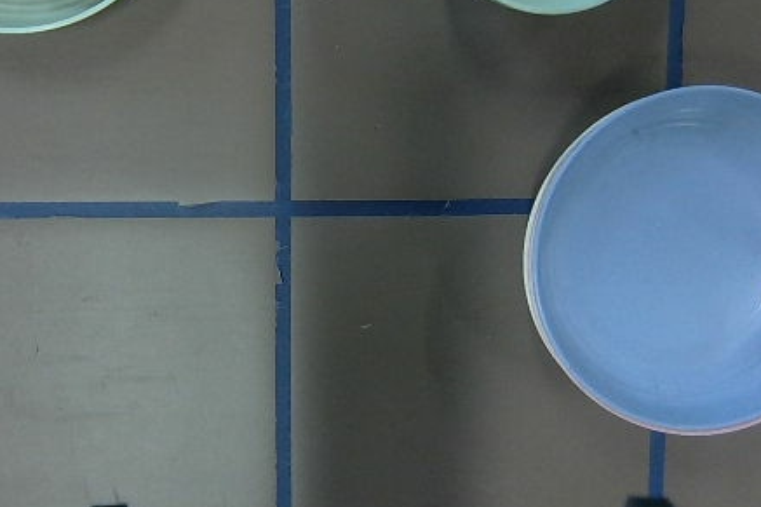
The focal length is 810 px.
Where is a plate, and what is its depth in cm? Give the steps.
Pixel: (693, 234)
Edge pixels: (693, 87), (693, 432)
Size in the image = 432 - 87 = 345 px
True size ≈ 20.5 cm
Distance = focal length × true size / size in the image = 810 × 20.5 / 345 = 48.1 cm
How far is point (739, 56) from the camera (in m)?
0.501
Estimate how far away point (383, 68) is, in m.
0.493
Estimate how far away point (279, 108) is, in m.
0.493
